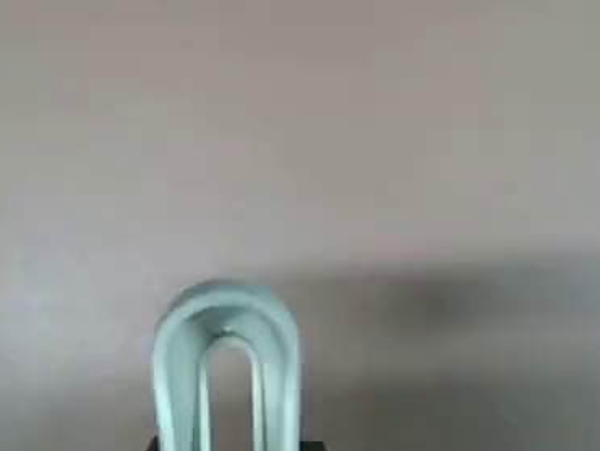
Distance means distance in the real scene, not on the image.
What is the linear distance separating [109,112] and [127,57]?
29 mm

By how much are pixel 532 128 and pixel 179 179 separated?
17.5 cm

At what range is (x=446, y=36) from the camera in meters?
0.322

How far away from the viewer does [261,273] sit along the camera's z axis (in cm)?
29.9

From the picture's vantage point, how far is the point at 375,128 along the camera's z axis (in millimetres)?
313

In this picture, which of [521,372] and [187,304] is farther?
[521,372]

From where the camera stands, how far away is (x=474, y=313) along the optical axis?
0.991 ft

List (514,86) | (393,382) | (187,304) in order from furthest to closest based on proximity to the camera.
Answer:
1. (514,86)
2. (393,382)
3. (187,304)

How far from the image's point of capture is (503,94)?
318 mm

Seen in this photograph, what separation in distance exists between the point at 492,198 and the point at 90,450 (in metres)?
0.226

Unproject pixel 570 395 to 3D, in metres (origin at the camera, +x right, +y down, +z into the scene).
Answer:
(0.128, 0.081, 0.299)

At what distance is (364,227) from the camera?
305 mm

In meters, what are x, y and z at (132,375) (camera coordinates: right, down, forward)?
(-0.079, 0.071, 0.289)

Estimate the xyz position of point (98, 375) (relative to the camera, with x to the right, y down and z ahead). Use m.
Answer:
(-0.095, 0.071, 0.288)

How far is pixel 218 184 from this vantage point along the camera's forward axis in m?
0.304

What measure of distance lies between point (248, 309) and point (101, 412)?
0.633 feet

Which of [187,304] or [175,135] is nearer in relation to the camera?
[187,304]

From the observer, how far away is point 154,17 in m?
0.315

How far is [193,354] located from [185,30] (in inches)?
8.86

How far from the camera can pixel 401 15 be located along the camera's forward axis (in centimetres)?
32.2

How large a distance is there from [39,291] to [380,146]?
0.178 m

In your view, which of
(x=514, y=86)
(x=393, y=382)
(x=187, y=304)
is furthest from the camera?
(x=514, y=86)
